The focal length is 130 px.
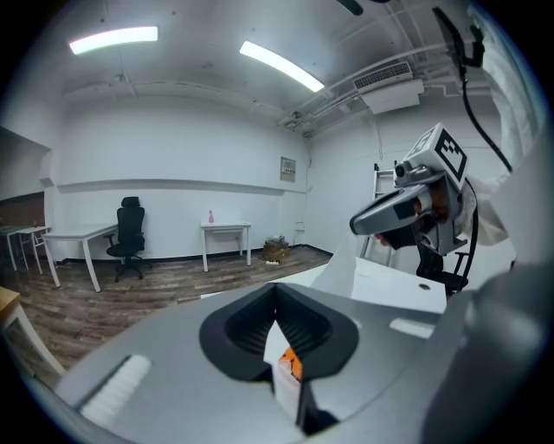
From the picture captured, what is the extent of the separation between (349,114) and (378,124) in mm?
594

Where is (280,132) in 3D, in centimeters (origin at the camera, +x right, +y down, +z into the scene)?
(16.4, -193.8, 240.7)

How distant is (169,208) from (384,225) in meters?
2.38

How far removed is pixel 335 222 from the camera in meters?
2.41

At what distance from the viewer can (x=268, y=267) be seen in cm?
205.9

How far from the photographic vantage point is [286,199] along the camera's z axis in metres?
2.76

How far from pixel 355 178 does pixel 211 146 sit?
2487mm

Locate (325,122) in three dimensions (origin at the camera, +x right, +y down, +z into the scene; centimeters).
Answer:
(111.3, -214.8, 223.4)

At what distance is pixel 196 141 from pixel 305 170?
7.509ft

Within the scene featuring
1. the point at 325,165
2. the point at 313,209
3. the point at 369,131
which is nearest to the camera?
the point at 369,131

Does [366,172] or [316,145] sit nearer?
[366,172]

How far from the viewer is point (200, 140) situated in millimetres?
1714

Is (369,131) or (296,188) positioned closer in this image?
(369,131)

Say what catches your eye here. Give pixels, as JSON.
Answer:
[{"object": "white tissue", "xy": [346, 264]}]

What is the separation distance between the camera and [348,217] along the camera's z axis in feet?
7.12

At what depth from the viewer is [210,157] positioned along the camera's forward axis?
73.03 inches

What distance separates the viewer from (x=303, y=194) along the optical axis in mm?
2952

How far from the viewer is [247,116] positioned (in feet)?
6.56
